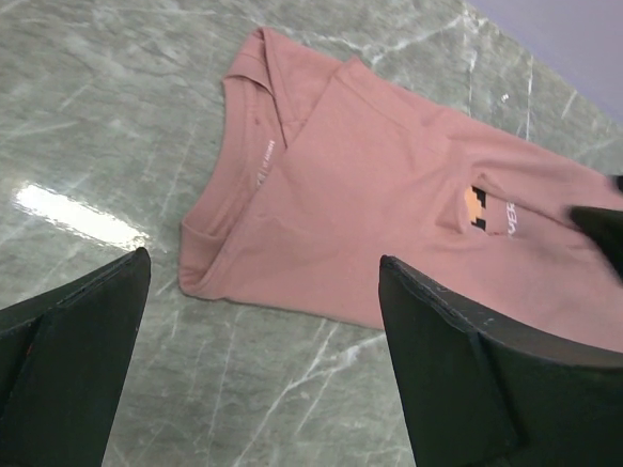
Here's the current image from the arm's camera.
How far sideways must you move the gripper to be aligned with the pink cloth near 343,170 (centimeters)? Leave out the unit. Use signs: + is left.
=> -6.2
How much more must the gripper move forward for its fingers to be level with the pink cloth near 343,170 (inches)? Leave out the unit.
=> 7.6
